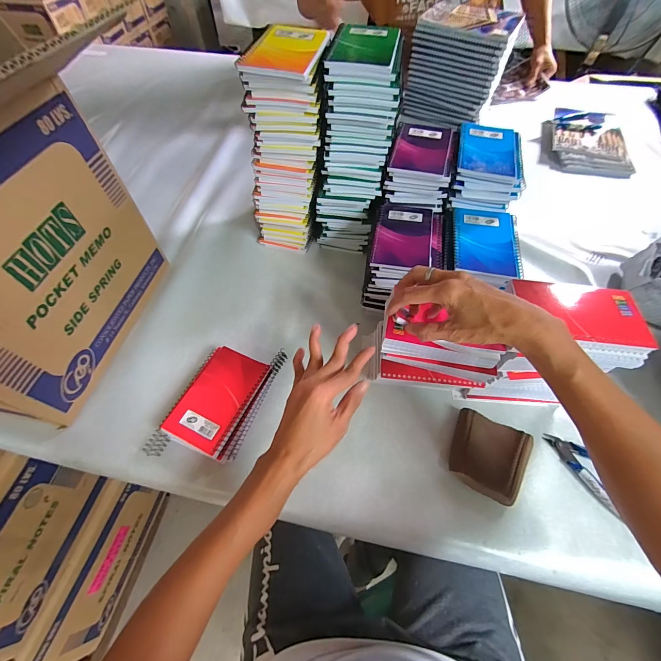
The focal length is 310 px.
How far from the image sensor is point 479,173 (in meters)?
0.45

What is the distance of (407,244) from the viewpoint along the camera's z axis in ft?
1.45

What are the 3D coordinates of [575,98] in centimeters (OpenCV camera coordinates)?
(71.6, -67.8, 91.6)

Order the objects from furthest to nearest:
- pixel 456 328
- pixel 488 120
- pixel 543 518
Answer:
pixel 488 120 → pixel 543 518 → pixel 456 328

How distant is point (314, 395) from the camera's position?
300 mm

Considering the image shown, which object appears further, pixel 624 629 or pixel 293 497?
pixel 624 629

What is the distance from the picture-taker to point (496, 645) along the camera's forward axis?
1.312ft

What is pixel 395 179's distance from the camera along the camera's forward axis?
470mm

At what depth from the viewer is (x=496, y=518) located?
1.188 ft

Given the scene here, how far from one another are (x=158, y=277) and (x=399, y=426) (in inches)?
18.26

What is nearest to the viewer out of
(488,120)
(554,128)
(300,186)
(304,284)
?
(300,186)

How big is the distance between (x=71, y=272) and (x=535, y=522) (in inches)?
24.63

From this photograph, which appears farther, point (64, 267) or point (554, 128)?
point (554, 128)

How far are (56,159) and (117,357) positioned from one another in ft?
0.84

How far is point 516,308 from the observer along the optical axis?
0.28 meters

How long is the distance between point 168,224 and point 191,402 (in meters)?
0.40

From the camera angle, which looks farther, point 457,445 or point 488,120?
point 488,120

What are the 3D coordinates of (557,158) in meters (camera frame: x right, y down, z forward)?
(0.547, -0.414, 0.756)

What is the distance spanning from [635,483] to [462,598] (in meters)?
0.33

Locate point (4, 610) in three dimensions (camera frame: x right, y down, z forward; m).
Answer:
(-0.559, 0.480, 0.538)

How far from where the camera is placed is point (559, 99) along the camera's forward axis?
2.968ft

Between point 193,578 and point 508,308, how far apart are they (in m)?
0.36

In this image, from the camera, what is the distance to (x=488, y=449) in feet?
1.28
